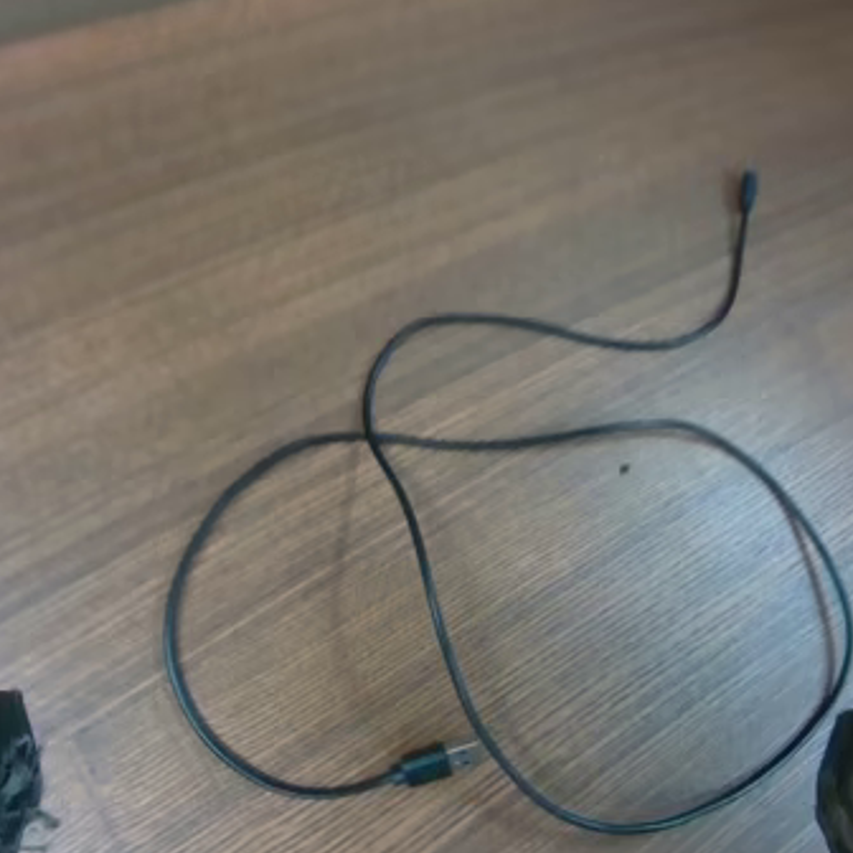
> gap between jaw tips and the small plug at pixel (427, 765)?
22 centimeters
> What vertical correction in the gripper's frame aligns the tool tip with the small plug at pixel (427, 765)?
16 centimeters down
